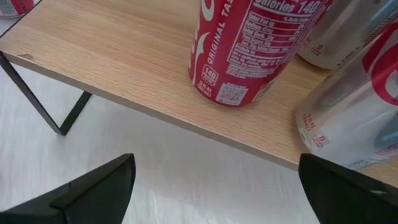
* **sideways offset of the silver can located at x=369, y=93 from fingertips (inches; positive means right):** 3
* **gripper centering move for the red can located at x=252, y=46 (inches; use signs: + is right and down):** [1, -2]
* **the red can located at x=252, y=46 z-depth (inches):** 5
